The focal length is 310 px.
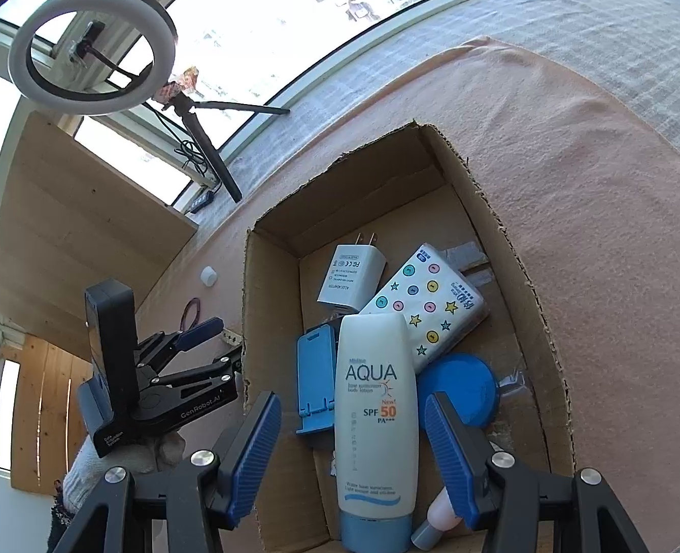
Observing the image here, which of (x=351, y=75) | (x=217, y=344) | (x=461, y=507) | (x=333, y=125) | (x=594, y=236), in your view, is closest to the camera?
(x=461, y=507)

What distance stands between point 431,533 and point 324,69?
0.621m

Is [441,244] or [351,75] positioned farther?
[351,75]

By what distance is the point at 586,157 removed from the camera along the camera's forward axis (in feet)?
0.564

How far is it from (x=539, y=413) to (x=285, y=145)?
452 mm

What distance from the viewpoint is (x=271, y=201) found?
38.1 centimetres

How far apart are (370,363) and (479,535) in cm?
12.4

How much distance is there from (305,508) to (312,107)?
512mm

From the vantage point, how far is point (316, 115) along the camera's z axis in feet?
1.407

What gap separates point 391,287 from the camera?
0.189 meters

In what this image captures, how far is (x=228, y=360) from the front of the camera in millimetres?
239

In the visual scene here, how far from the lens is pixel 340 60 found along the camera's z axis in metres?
0.458

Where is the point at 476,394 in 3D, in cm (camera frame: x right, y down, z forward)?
(7.2, 6.0, 14.5)

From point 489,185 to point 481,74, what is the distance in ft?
0.561

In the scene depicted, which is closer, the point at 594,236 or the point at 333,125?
the point at 594,236

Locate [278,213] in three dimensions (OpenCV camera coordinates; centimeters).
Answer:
(-5.1, -5.3, 25.2)

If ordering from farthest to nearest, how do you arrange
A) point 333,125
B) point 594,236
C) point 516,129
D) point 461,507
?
point 333,125 > point 516,129 > point 594,236 > point 461,507

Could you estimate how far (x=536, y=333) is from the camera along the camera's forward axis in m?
0.115

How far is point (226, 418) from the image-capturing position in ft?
0.923

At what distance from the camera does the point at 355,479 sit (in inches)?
5.53

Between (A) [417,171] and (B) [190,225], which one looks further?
(B) [190,225]

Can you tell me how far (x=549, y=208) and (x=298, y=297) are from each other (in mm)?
213

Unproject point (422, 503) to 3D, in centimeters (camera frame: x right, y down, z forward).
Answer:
(4.8, 13.2, 14.4)
